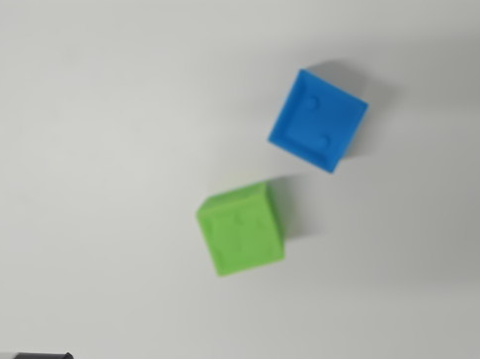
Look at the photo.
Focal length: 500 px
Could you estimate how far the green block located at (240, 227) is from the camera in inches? 14.8
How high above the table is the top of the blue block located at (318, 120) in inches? 2.0
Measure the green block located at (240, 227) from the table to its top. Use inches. 2.0
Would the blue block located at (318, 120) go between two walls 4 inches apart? Yes.
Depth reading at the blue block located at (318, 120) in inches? 14.0
